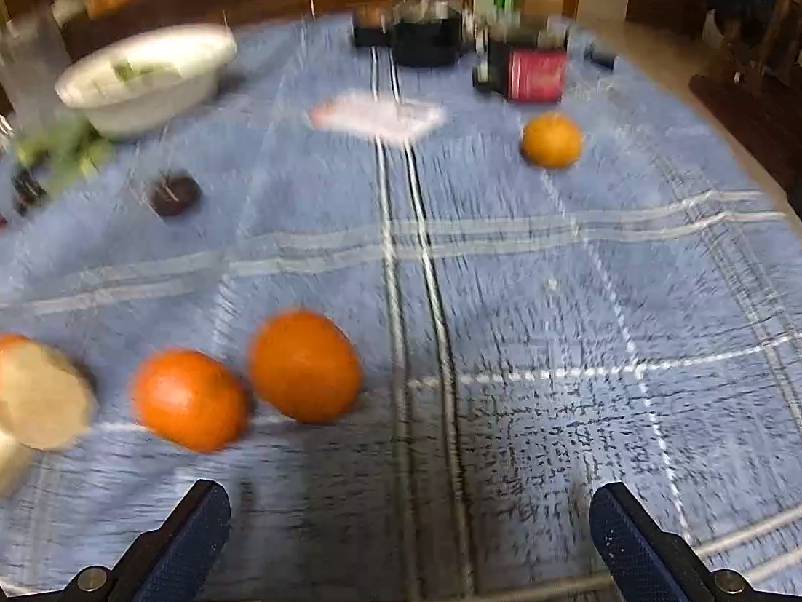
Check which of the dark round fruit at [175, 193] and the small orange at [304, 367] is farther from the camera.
The dark round fruit.
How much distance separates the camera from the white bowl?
~9.3 in.
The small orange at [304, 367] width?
~1.4 in.
